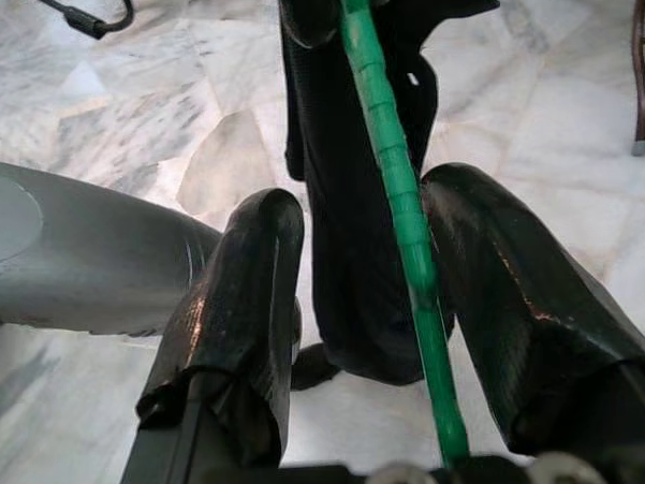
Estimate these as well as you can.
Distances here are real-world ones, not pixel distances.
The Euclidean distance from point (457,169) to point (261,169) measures 0.979 meters.
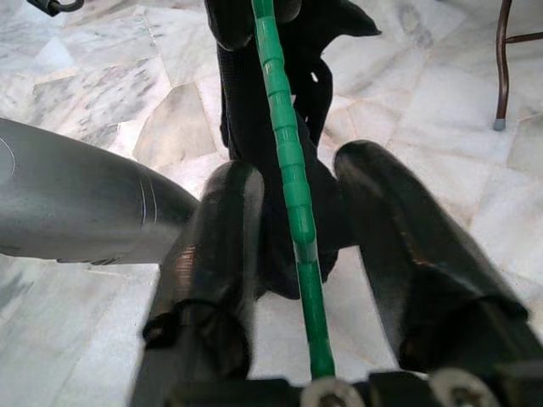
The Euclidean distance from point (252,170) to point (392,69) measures 1.103 meters.
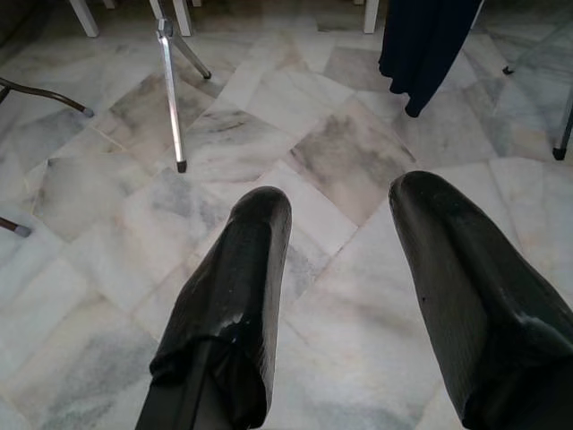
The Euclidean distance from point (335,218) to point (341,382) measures 0.376 meters.
